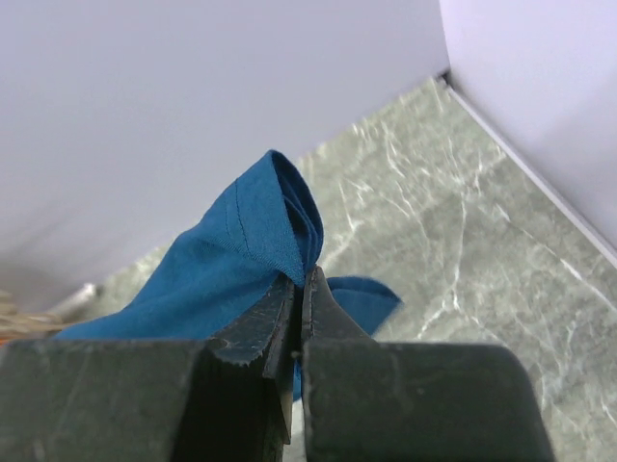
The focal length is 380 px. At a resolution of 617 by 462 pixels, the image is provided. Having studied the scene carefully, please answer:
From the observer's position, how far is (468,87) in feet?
2.149

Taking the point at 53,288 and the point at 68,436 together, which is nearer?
the point at 68,436

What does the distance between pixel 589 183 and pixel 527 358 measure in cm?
23.2

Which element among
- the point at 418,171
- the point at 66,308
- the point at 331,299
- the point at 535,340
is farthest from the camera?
the point at 66,308

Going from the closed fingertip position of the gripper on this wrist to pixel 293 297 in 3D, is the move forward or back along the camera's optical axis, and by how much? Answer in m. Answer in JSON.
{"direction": "back", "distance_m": 0.039}

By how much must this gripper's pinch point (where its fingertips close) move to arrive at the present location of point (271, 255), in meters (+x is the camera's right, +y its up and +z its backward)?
(-0.012, 0.008, 0.000)

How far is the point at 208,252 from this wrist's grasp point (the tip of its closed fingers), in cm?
6.1

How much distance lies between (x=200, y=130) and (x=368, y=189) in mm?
293

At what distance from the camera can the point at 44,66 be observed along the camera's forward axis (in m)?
0.470

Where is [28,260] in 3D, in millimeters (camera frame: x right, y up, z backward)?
(-542, -59, -707)

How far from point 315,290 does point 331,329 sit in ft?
0.101

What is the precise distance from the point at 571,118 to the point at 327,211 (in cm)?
36.4

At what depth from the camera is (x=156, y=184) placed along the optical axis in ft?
2.194

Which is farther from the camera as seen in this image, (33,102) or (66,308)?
(66,308)

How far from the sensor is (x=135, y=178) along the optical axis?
0.646 metres

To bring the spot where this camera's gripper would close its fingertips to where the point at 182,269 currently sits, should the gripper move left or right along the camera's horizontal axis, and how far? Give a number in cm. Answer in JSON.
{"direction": "left", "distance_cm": 6.4}

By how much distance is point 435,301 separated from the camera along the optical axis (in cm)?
51.4

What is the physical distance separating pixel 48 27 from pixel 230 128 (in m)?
0.266

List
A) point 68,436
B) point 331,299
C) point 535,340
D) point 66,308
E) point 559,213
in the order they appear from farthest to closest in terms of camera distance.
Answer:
point 66,308 > point 559,213 > point 535,340 > point 331,299 > point 68,436

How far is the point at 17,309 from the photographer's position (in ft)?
2.378

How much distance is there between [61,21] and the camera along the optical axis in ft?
1.443

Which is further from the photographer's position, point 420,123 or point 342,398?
point 420,123

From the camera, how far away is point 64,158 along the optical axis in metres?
0.574

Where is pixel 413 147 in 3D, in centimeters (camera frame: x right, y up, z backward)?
(16.2, 13.6, -63.3)

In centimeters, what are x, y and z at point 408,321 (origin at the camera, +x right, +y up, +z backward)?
(12.6, -12.7, -51.7)

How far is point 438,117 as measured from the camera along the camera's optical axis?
638 mm

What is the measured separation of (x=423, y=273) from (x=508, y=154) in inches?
8.77
